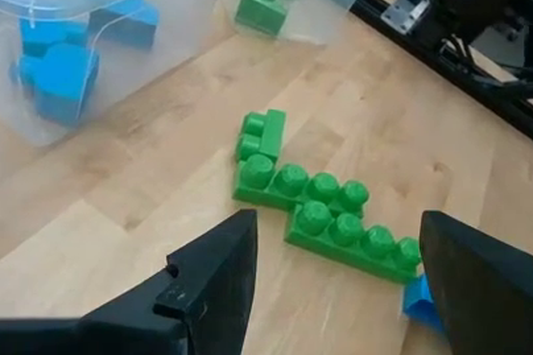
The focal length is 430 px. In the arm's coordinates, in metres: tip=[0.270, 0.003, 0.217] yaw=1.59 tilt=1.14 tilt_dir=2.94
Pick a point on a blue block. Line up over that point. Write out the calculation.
Blue block: pixel (67, 69)
Spot straight below the gripper: below the image
Offset right in the image ≈ -0.122 m
Offset up in the image ≈ 0.198 m
Image right, in the arm's axes = (cos(yaw), sin(yaw)) = (cos(1.59), sin(1.59)) = (-0.019, 1.000)
Image up, in the arm's axes = (-sin(yaw), cos(yaw)) = (-1.000, -0.019)
Move = offset right × image right + offset up × image up = -0.122 × (-0.019, 1.000) + 0.198 × (-1.000, -0.019) = (-0.196, -0.126) m
Goal = tip + move = (0.270, 0.003) + (-0.196, -0.126) = (0.074, -0.123) m
Distance to move = √((-0.196)² + (-0.126)²) = 0.233 m
Lined up before moving (within 0.02 m)? 0.233 ≥ 0.02, so no
